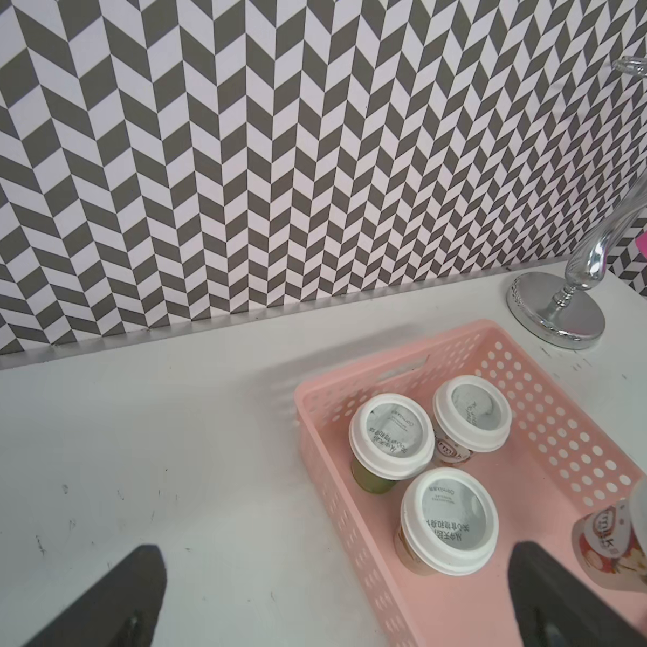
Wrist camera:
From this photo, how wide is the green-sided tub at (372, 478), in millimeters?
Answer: 71 millimeters or so.
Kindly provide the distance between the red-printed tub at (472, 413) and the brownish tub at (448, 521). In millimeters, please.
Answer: roughly 106 millimeters
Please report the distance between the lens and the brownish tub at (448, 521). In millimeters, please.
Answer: Estimated at 273 millimeters.
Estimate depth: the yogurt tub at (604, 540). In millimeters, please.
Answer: 256 millimeters.
